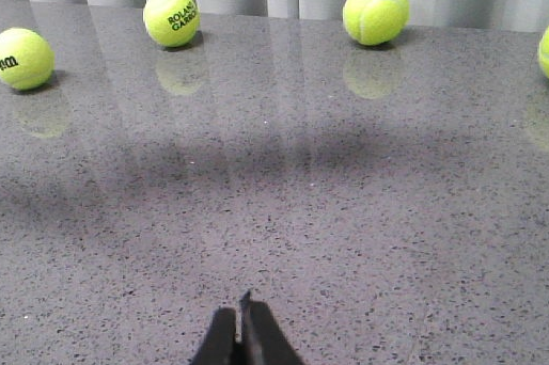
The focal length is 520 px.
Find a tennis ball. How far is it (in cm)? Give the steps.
Pixel: (377, 8)
Edge pixels: (343, 13), (408, 13)
Apparent span = 408 - 343 = 65 px
Physical span ~ 6.8 cm
Depth = focal length * physical span / apparent span = 520 * 6.8 / 65 = 54.4 cm
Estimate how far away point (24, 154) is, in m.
0.483
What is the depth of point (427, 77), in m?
0.514
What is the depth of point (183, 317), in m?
0.309
